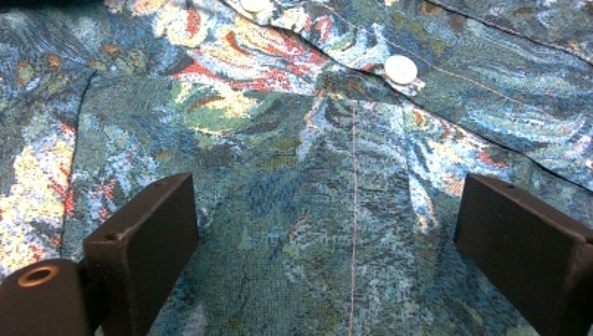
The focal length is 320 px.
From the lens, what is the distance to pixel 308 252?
3.42 inches

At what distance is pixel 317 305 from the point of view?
0.269 ft

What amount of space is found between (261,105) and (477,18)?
101mm

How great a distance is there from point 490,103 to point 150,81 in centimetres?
12.7

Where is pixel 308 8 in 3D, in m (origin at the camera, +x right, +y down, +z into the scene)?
(0.005, -0.070, 0.139)

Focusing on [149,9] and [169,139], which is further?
[149,9]

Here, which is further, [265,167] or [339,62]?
[339,62]

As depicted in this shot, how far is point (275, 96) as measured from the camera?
0.123 metres

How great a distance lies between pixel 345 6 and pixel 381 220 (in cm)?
9.9

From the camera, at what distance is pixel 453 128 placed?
0.108 meters

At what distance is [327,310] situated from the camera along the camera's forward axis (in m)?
0.082

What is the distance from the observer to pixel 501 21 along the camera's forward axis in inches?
5.34

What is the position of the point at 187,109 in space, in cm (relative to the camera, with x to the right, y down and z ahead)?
(-4.0, -2.2, 11.9)

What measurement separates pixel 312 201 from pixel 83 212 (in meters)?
0.067

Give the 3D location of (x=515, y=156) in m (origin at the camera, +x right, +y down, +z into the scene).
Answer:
(0.076, -0.004, 0.109)

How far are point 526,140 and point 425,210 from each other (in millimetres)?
55

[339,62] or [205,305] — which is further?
[339,62]

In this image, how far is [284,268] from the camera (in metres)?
0.086

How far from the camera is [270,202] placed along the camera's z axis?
0.092 metres

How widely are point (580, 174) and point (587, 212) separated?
1.9cm

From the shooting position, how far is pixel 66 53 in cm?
13.2
